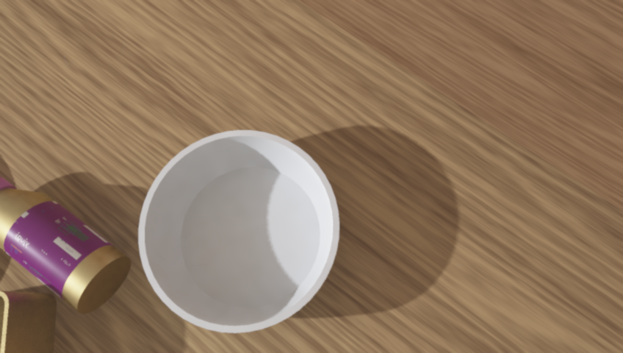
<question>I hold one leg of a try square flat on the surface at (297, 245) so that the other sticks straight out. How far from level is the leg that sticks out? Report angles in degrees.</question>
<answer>90</answer>
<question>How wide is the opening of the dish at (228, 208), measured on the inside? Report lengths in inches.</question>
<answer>5.3</answer>
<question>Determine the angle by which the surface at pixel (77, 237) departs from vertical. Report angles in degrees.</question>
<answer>45</answer>
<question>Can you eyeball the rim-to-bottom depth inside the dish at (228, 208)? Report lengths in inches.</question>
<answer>1.8</answer>
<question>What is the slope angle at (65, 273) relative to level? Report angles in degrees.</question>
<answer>11</answer>
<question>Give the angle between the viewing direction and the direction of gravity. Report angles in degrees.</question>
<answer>15</answer>
